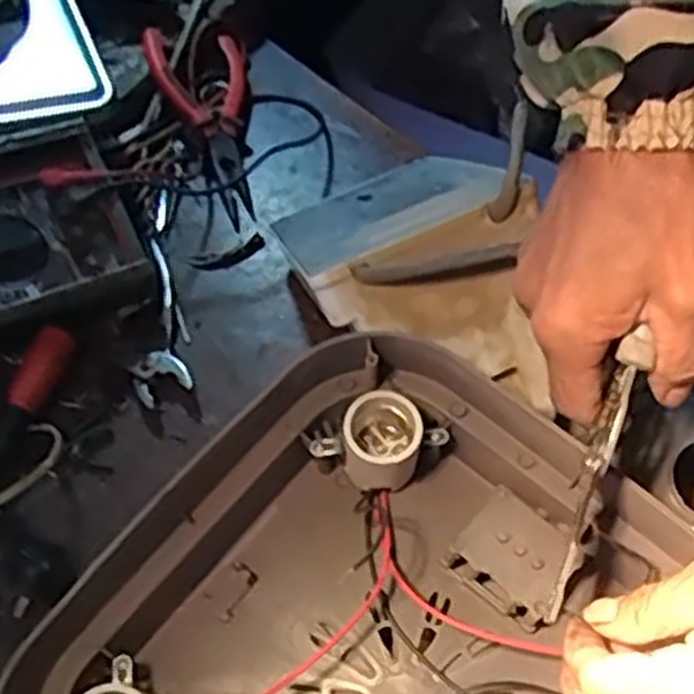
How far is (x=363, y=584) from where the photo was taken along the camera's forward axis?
41.9 cm

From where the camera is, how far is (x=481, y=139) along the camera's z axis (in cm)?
133.0

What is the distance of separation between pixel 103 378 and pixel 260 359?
9.9 cm

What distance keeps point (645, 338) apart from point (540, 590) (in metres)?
0.127

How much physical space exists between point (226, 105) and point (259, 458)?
1.167 ft

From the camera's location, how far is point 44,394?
0.578m

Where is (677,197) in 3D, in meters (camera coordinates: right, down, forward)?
(0.118, -0.053, 0.321)

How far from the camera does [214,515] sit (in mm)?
410

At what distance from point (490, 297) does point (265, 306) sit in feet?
0.707

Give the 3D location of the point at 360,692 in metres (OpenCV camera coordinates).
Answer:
(0.006, 0.159, 0.395)

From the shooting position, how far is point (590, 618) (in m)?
0.345

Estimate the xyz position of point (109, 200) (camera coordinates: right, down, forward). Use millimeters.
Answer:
(-141, -84, 599)

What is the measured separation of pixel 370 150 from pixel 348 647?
38.8cm

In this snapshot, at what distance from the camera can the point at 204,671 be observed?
40.9 centimetres

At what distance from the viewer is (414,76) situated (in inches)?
60.41

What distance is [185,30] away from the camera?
70.8 cm

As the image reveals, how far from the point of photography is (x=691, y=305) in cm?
32.4
